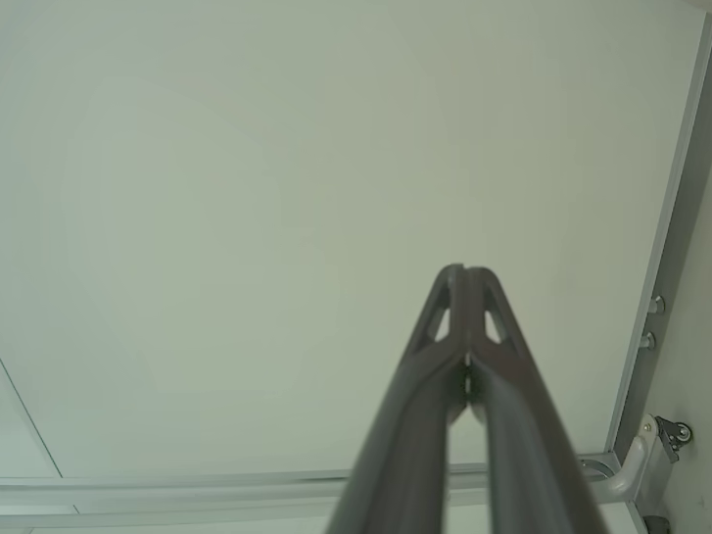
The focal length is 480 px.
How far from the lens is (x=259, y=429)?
3.337ft

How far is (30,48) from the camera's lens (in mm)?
701

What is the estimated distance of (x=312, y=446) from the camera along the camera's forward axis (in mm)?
1030

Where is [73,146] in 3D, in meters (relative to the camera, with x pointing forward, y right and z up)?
(0.763, -0.402, 0.176)

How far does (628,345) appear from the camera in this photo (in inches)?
33.44

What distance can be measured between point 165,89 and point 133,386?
1.833 feet

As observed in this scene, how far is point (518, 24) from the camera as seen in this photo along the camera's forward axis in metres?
0.608

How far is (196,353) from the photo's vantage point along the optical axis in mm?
934

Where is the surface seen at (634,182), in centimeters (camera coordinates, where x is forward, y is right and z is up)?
(69.5, 44.1, 13.3)

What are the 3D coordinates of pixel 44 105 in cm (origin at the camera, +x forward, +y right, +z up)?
(73.7, -43.0, 22.7)

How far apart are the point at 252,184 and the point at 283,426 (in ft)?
1.654

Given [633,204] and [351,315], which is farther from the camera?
[351,315]

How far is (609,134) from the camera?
0.663 meters

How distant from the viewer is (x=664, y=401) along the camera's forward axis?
0.855 metres

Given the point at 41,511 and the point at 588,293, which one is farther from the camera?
the point at 41,511

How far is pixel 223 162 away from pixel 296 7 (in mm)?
247

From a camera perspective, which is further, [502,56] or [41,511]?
[41,511]

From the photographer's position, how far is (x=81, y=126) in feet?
2.452

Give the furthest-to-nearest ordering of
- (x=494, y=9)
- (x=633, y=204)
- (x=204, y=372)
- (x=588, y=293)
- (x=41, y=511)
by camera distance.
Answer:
(x=41, y=511) > (x=204, y=372) > (x=588, y=293) > (x=633, y=204) > (x=494, y=9)

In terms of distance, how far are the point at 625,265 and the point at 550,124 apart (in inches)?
11.51

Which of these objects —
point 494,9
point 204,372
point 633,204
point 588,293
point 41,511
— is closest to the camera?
point 494,9

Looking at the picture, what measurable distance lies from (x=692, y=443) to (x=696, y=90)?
1.981 feet

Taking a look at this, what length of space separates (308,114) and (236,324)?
39.7 cm
